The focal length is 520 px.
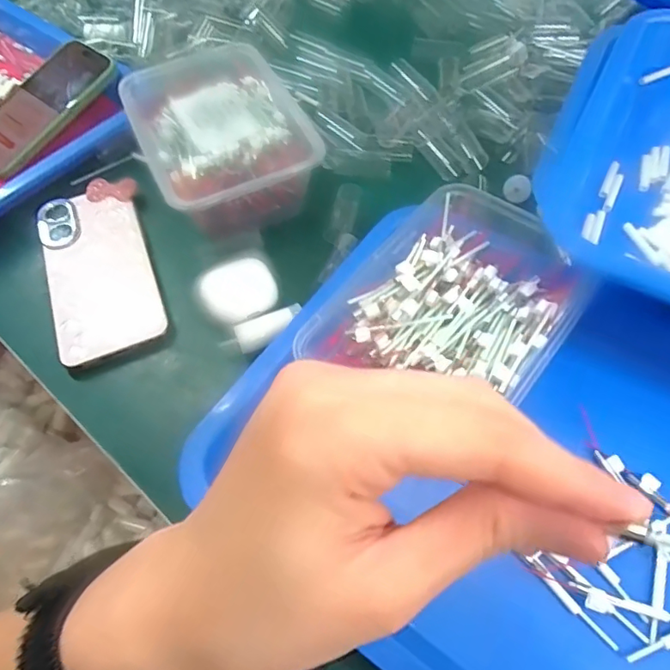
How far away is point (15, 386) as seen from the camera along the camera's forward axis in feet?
2.55

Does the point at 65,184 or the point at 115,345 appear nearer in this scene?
the point at 115,345

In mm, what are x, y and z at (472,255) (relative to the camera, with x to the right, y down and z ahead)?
(85, -49, 320)

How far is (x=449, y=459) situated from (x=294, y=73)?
0.48 m

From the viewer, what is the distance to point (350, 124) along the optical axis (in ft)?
1.52

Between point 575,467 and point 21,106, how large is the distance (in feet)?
1.90

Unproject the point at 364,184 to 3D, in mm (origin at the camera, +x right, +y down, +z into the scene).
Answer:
(24, -124, 424)

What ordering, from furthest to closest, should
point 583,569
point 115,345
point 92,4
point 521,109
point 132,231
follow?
point 92,4 > point 521,109 > point 132,231 > point 115,345 > point 583,569

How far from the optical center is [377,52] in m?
0.51

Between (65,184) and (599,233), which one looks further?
(65,184)

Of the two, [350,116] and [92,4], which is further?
[92,4]

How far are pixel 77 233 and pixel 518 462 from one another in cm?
40.9

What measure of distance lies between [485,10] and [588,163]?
32.0 cm

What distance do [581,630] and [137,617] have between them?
0.23 metres

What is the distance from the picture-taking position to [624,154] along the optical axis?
0.33 metres

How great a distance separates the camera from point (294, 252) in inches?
15.25

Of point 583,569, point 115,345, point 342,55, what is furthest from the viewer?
point 342,55

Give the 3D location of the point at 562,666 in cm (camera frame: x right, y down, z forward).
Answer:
(11.4, 16.7, 26.0)

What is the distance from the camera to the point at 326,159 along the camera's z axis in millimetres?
440

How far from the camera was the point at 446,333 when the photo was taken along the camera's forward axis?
305 mm

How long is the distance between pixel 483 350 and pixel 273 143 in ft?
0.73

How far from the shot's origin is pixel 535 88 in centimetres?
46.7

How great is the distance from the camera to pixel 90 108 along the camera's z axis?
47.1 centimetres
